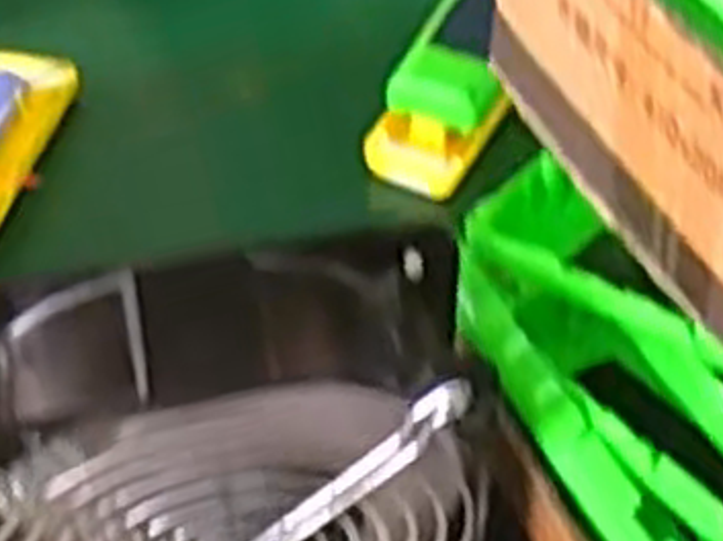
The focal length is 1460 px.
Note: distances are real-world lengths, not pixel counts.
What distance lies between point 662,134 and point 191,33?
69.3 centimetres

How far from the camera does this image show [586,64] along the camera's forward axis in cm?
35.6

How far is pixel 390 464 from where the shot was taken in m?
0.387

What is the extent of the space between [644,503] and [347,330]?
0.095 metres

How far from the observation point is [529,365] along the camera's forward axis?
0.422 metres

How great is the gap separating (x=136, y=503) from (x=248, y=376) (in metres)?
0.050

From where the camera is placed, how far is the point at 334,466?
389 millimetres

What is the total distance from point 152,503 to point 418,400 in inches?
3.09

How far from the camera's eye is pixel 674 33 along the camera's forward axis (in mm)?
308

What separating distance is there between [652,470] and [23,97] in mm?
348

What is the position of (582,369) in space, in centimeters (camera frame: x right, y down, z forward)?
(6.9, 3.1, 45.0)

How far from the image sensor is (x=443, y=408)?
37.5 centimetres

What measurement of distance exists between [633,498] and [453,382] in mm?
64

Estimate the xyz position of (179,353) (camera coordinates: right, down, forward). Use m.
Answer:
(-0.045, 0.021, 0.365)

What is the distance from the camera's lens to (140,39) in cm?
97.6

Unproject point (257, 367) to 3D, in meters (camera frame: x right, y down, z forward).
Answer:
(-0.026, 0.024, 0.366)

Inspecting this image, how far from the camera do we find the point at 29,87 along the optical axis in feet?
2.078

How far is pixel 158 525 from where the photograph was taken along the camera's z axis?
39.3 centimetres
